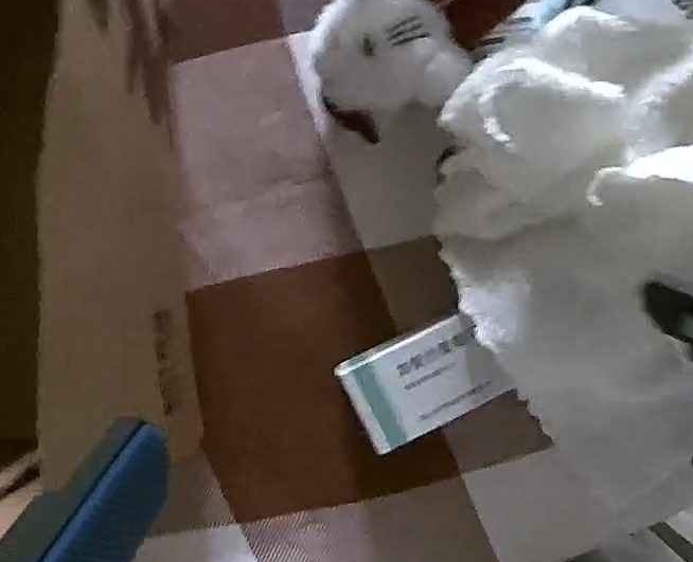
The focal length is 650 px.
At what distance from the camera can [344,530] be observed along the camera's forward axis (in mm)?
274

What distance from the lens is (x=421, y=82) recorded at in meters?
0.237

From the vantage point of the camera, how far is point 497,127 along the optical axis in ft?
0.646

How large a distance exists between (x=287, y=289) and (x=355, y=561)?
0.124 m

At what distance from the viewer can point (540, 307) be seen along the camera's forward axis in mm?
216

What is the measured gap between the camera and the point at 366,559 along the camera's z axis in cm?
27.2

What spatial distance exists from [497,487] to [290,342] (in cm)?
11.0

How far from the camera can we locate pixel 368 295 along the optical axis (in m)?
0.279

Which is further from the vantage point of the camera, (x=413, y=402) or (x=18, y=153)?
(x=18, y=153)

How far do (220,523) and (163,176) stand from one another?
0.500 feet

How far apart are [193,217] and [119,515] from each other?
7.94 inches

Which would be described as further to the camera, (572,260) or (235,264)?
(235,264)

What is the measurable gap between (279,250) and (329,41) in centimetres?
9.1

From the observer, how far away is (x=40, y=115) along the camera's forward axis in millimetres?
286

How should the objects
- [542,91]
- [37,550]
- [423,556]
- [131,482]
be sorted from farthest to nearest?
[423,556] > [542,91] > [131,482] > [37,550]

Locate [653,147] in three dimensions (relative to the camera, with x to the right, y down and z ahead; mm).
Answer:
(102, -44, 197)

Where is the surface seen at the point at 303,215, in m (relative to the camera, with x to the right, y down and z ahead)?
(-0.019, -0.028, 0.282)

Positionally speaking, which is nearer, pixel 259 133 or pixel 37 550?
pixel 37 550

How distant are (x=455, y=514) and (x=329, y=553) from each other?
5.8 centimetres

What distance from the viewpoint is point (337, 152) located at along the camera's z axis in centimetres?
28.3

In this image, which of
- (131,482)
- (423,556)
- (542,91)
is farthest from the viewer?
(423,556)

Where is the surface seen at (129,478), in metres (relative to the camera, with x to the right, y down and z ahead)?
(-0.037, 0.033, 0.101)

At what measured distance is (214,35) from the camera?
29.0cm
